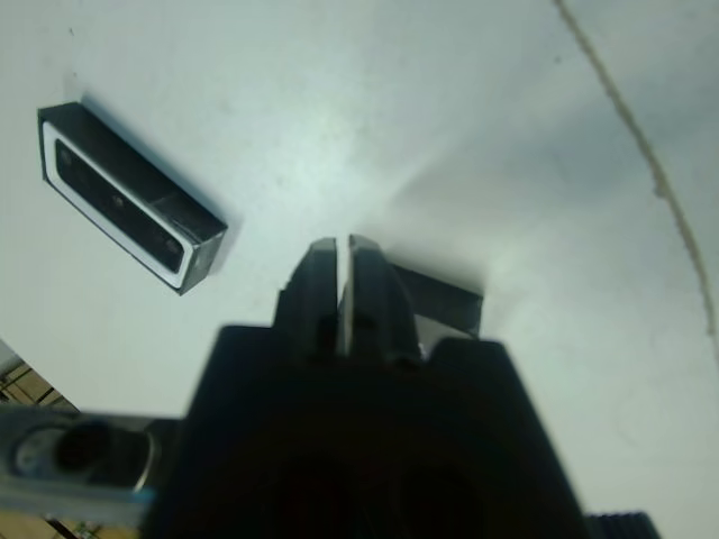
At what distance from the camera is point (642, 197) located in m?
0.10

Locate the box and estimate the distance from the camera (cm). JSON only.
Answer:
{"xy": [129, 197], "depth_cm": 16.4}

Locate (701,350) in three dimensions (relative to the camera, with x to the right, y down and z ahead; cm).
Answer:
(12.5, 2.8, 11.0)

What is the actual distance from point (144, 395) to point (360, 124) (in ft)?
1.29

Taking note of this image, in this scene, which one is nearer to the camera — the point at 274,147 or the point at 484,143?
the point at 484,143

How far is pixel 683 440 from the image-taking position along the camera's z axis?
130mm

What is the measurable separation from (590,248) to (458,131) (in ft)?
0.19

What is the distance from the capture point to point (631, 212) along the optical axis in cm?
9.9

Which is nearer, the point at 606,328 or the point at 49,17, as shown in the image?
the point at 606,328

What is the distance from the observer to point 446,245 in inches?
5.12

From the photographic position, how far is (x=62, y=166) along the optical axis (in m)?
0.17

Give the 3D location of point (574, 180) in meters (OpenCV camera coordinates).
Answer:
(0.072, -0.028, 0.102)

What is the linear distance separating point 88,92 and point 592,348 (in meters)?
0.26

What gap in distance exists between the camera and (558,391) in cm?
14.3

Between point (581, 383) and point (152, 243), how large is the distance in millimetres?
214

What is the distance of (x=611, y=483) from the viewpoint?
0.520ft

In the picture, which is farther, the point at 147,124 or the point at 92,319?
the point at 92,319

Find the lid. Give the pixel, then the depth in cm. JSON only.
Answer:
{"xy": [444, 304], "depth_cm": 12.9}

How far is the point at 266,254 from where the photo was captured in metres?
0.17
